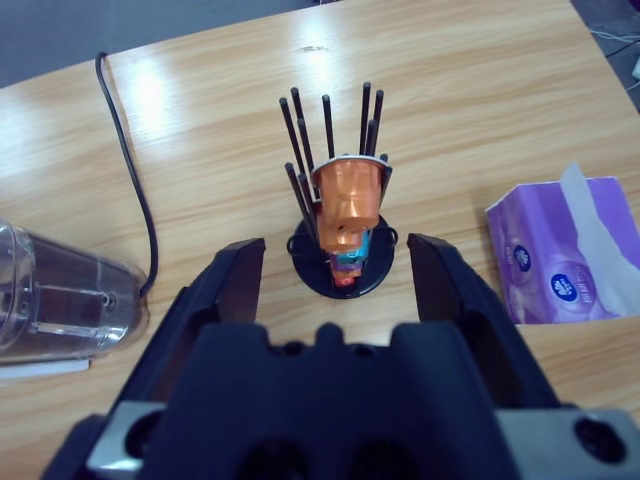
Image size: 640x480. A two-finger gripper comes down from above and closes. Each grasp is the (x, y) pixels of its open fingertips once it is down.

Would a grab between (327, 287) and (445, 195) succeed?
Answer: No

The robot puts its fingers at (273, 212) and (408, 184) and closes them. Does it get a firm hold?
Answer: Yes

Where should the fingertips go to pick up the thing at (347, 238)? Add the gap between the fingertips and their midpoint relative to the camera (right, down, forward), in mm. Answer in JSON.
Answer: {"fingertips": [[306, 158], [394, 262]], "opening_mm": 72, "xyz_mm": [10, -23, 149]}

